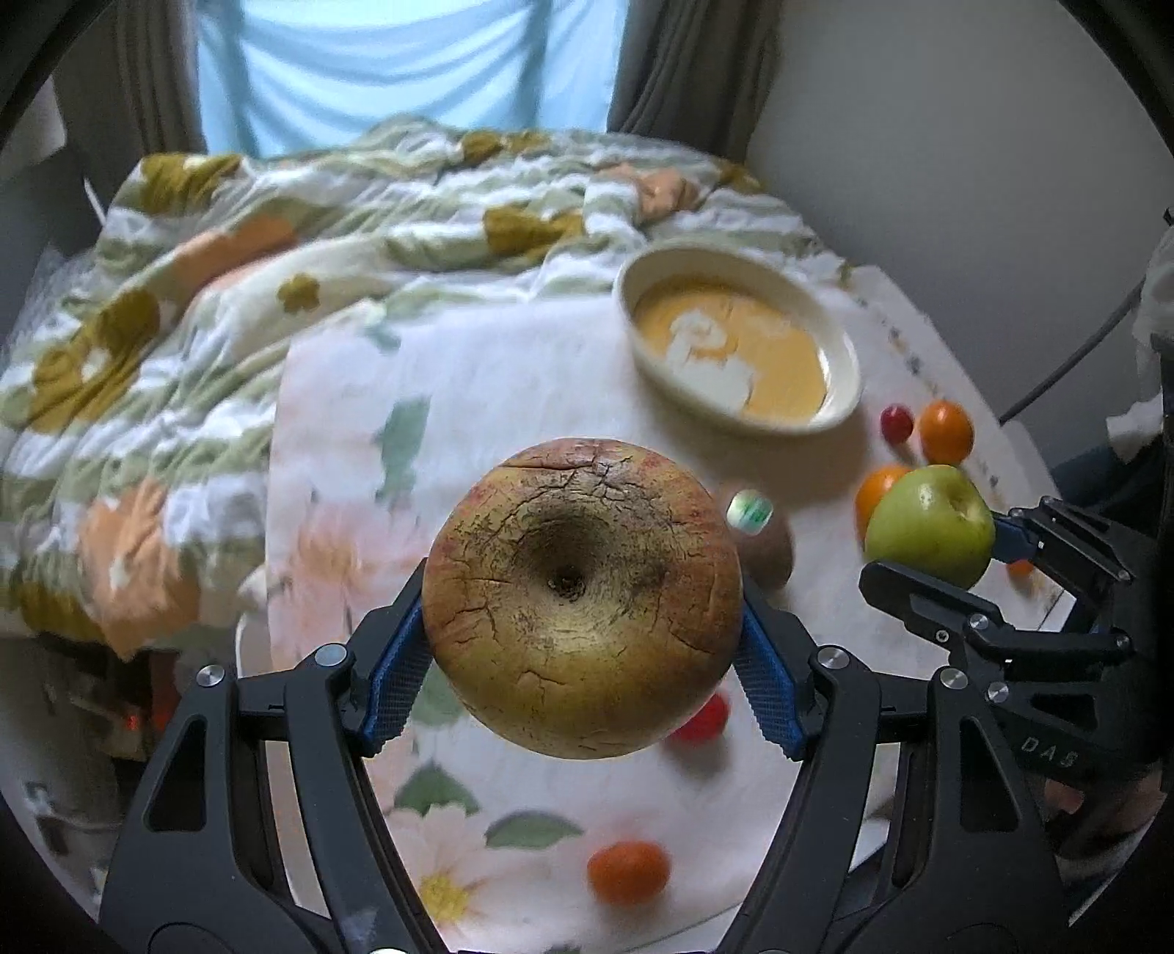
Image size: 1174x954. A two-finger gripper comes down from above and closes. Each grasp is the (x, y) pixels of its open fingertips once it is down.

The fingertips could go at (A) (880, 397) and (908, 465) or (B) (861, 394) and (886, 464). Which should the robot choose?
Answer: A

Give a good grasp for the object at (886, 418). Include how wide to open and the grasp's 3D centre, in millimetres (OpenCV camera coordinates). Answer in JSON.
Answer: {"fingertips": [[871, 405], [911, 453]], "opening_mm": 52, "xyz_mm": [251, -17, 308]}

